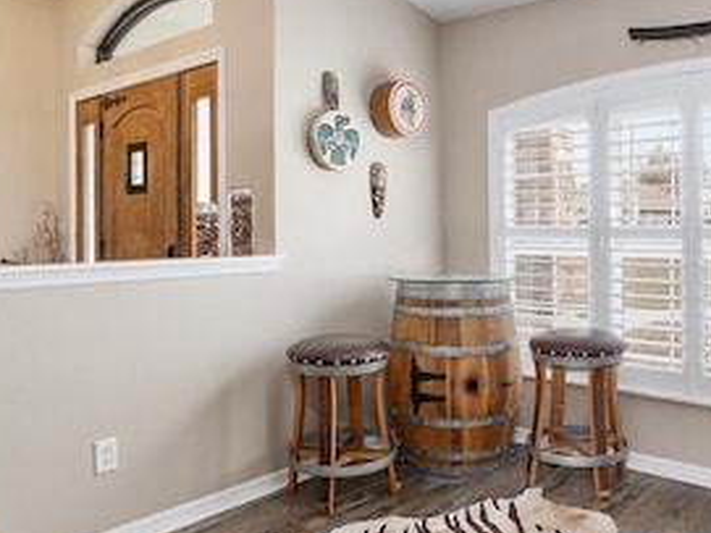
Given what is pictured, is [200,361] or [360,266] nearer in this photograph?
[200,361]

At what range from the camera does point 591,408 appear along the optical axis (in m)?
2.76

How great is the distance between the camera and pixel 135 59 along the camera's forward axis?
13.8ft

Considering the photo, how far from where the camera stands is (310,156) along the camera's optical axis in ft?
10.4

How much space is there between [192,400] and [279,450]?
506 millimetres

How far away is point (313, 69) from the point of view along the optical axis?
10.4 ft

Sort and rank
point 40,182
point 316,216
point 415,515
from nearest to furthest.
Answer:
point 415,515
point 316,216
point 40,182

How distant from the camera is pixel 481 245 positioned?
12.1 ft

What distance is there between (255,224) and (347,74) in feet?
2.95

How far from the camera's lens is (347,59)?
3.33 metres

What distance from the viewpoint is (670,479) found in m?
2.88

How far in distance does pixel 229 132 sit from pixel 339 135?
530 mm

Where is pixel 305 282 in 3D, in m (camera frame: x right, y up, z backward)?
(-0.20, -0.06, -3.22)

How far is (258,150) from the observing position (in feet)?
10.3

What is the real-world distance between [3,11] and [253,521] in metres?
3.74

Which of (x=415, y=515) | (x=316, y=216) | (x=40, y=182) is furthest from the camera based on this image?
(x=40, y=182)

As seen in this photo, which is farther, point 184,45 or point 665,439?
point 184,45

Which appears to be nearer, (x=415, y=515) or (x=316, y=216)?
(x=415, y=515)

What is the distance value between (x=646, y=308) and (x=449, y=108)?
1646 millimetres

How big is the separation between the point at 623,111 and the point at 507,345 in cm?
130

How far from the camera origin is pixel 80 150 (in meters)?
4.83

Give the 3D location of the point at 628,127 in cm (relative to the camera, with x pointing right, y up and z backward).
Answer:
(137, 70, -301)

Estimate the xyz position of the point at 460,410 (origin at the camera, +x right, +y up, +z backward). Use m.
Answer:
(0.50, -0.64, -2.92)
